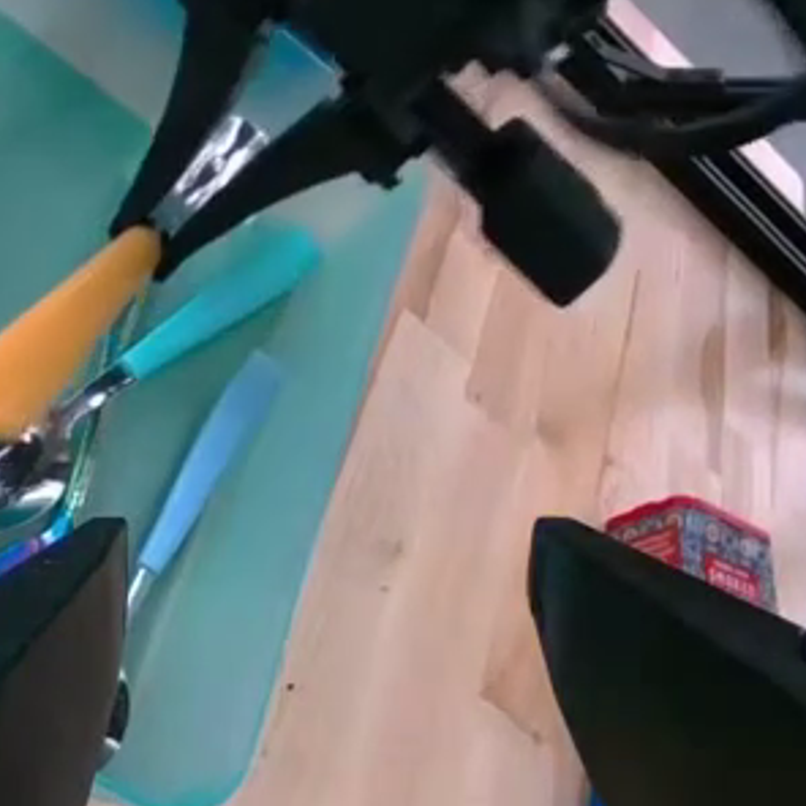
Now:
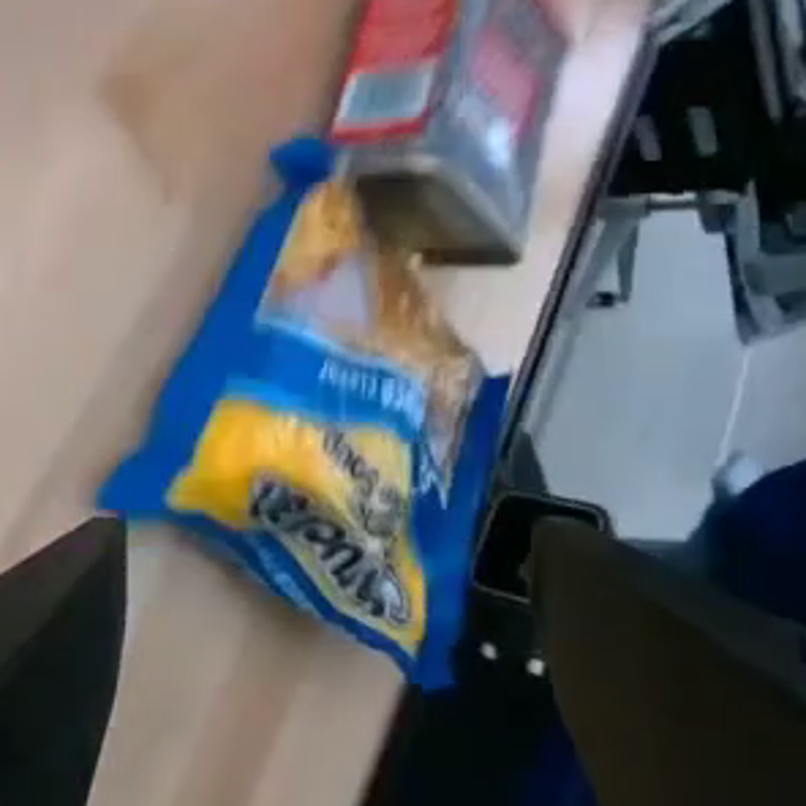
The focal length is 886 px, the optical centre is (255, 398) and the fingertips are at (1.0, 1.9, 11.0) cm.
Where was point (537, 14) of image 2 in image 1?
[738, 534]
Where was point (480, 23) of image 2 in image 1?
[701, 554]
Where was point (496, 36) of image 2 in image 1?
[716, 558]
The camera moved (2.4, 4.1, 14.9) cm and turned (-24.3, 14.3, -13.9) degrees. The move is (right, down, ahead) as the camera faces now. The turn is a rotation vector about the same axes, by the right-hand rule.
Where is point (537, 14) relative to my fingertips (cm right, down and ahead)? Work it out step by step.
In image 1: (738, 534)
Lens distortion: small
Without the rotation = (738, 534) rotated by (24.3, -14.3, 13.9) degrees = (483, 237)
Shift in y = 237 - 14 = 223 px
Pixels from centre = 237 - 398 = -161 px
Depth = (focal length · move down - pixels from centre · move ahead) / shift = (886 · 4.1 - (-161) · 14.9) / 223 = (3632.6 - (-2398.9)) / 223 = 6031.5 / 223 = 27.0 cm
Right of the camera = (x - centre x) · depth / focal length = (537 - 255) · 27.0 / 886 = 8.6 cm
Down from the camera = (y - centre y) · depth / focal length = (14 - 398) · 27.0 / 886 = -11.7 cm
From the fingertips = (right, down, depth) - fingertips = (8.6, -11.7, 27.0) - (1.0, 1.9, 11.0) = (7.6, -13.6, 16.0) cm
Between the fingers? no
